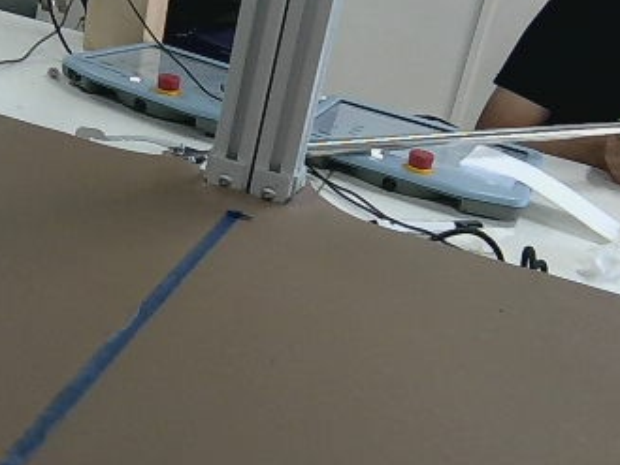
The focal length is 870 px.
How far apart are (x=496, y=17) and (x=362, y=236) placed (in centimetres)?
189.2

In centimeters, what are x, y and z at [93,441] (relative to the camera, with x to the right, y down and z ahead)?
(-9.0, 8.7, 36.1)

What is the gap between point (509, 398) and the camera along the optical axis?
18.33 inches

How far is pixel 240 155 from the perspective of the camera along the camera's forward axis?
603mm

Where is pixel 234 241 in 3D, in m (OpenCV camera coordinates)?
(-0.049, 0.006, 0.559)

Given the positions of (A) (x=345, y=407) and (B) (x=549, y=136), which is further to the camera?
(B) (x=549, y=136)

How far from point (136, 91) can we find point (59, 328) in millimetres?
659

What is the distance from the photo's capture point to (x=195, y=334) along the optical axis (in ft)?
1.480

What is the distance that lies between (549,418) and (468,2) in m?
2.039

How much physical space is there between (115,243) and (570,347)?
0.278 m

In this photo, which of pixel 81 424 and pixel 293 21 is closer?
pixel 81 424

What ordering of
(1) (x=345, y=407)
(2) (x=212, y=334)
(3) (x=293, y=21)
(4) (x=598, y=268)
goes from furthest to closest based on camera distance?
(4) (x=598, y=268) → (3) (x=293, y=21) → (2) (x=212, y=334) → (1) (x=345, y=407)

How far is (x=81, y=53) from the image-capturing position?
3.744ft

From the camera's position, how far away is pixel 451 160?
3.377 ft

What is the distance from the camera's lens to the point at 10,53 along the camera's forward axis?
1.177 meters

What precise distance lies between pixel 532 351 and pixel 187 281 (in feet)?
0.667

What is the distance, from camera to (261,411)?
16.00 inches

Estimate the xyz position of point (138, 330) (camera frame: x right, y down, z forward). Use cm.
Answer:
(-8.7, 5.0, 44.3)

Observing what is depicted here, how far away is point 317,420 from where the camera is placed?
409 millimetres

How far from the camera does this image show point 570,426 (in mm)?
454

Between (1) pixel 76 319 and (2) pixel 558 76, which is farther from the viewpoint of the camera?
(2) pixel 558 76

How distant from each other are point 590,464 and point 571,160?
2.888 feet

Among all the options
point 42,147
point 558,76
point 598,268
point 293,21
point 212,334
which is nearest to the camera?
point 212,334
